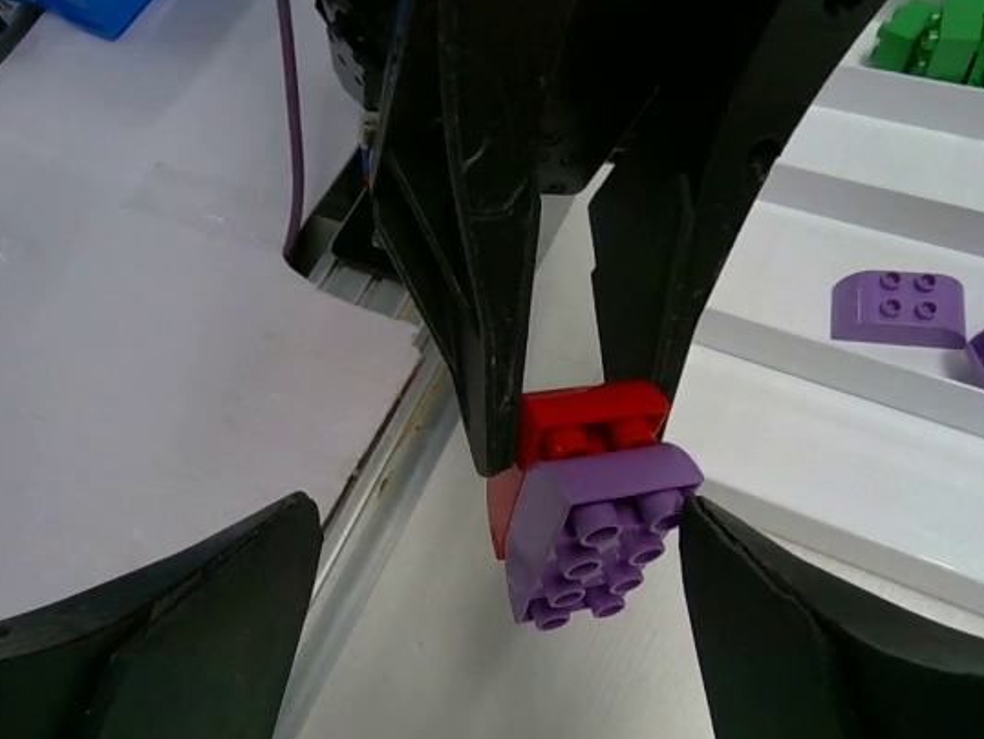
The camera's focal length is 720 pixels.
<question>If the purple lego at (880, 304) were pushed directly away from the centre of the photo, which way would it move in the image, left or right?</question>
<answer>right</answer>
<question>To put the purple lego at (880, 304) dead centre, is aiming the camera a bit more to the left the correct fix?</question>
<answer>no</answer>
